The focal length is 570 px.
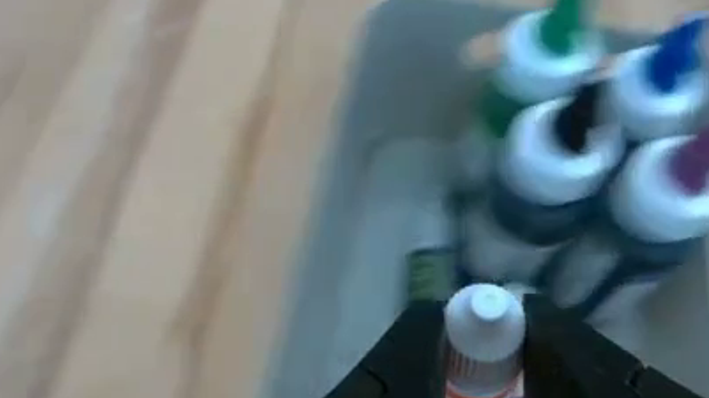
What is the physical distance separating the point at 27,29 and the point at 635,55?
28.1 centimetres

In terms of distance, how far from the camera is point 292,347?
19.0cm

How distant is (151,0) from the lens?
0.316m

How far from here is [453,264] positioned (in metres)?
0.219

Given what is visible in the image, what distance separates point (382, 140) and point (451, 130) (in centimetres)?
3.2

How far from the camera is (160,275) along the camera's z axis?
23.7 centimetres

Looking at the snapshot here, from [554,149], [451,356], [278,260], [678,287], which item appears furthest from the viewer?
[278,260]

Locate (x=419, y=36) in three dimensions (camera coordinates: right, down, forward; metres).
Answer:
(0.026, -0.063, 0.224)

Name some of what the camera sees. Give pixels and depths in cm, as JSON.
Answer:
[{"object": "orange vial", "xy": [480, 352], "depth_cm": 9.1}]

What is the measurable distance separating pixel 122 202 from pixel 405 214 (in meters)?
0.119

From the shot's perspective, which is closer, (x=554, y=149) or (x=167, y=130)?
(x=554, y=149)

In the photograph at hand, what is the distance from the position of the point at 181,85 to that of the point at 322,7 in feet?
0.286

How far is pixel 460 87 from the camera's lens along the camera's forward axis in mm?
243

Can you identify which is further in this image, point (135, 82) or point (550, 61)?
point (135, 82)

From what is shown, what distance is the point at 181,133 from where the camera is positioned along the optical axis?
10.76 inches

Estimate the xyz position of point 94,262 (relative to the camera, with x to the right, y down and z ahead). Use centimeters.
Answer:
(-10.2, 2.5, 24.0)

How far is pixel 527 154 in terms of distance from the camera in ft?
0.526

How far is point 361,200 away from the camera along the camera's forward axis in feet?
0.834
